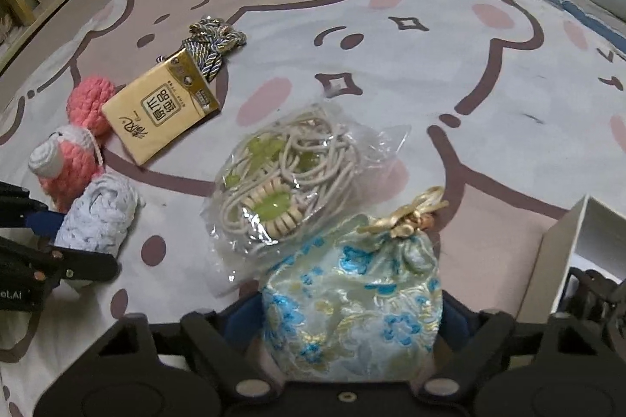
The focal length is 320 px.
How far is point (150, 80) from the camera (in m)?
0.173
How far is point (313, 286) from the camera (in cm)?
11.8
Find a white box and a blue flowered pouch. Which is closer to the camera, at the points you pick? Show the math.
White box: at (592, 236), depth ~ 14.2 cm
Blue flowered pouch: at (354, 305), depth ~ 11.3 cm
Compare the depths: 11.3 < 14.2
Answer: blue flowered pouch
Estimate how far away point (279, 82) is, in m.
0.220
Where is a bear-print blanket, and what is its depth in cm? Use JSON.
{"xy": [527, 113], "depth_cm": 20.5}
